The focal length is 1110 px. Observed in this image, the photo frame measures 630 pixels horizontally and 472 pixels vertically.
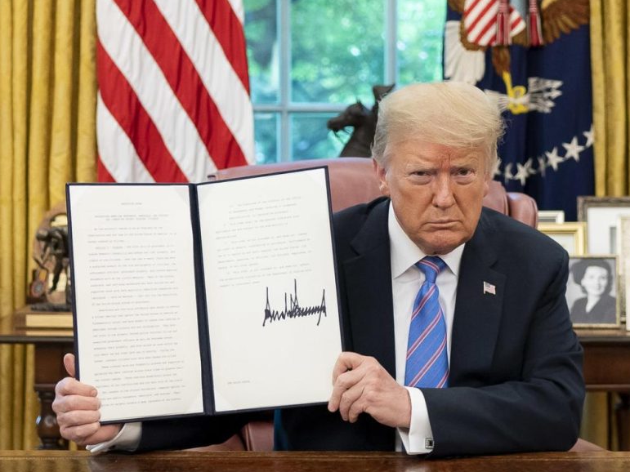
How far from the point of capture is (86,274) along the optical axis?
5.91ft

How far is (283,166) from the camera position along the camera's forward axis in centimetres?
269

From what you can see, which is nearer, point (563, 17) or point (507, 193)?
point (507, 193)

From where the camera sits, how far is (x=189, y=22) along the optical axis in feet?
12.0

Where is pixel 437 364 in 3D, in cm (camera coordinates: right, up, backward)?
(23, -24, -205)

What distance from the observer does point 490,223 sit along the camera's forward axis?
7.29 ft

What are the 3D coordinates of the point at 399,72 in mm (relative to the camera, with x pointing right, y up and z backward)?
(307, 592, -4017)

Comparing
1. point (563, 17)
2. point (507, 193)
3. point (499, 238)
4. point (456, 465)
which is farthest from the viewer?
point (563, 17)

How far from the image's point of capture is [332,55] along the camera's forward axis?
4.02 m

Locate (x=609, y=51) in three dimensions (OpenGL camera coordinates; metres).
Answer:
(0.97, 0.61, -3.64)

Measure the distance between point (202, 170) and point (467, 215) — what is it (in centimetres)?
177

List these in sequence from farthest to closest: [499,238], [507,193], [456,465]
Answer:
[507,193] > [499,238] > [456,465]

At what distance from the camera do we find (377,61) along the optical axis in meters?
4.03

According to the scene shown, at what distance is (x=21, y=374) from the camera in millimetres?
3762

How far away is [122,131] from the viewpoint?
11.9 feet

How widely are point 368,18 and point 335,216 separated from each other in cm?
191

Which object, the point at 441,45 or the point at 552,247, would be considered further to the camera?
the point at 441,45

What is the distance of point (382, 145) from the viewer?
214 centimetres

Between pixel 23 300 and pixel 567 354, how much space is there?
2.24 m

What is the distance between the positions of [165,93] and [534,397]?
6.83 feet

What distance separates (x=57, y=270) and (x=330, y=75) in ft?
4.22

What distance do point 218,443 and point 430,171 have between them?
0.63m
